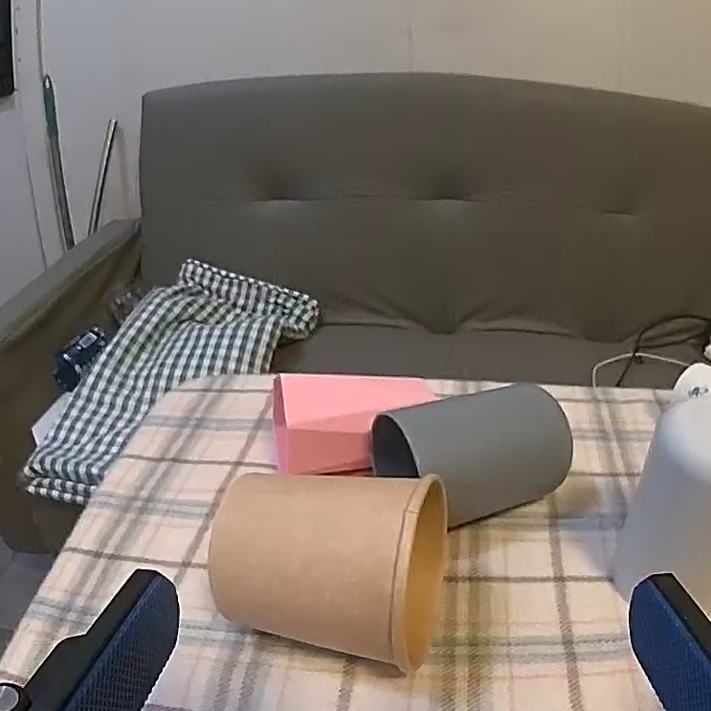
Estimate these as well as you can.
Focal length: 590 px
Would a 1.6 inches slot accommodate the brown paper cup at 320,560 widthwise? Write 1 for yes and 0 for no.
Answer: 0
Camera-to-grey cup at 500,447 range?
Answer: From the viewpoint of this photo, the grey cup at 500,447 is 12.2 inches away.
